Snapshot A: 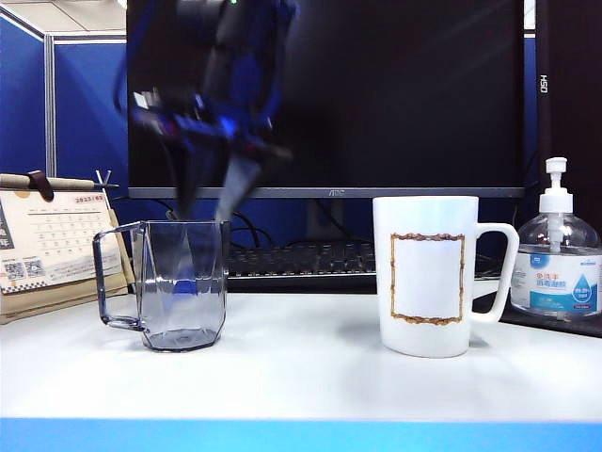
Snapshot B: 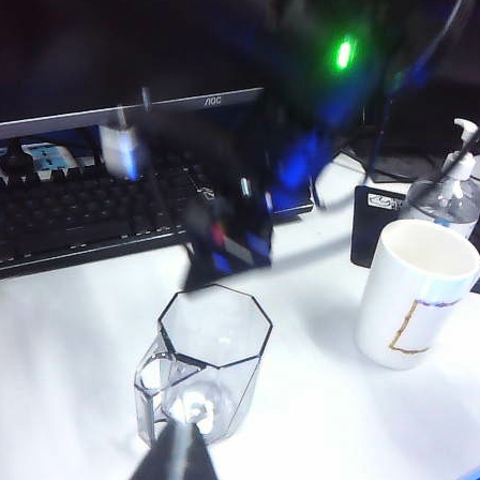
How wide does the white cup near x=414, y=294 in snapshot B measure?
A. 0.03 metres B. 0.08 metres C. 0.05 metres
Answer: B. 0.08 metres
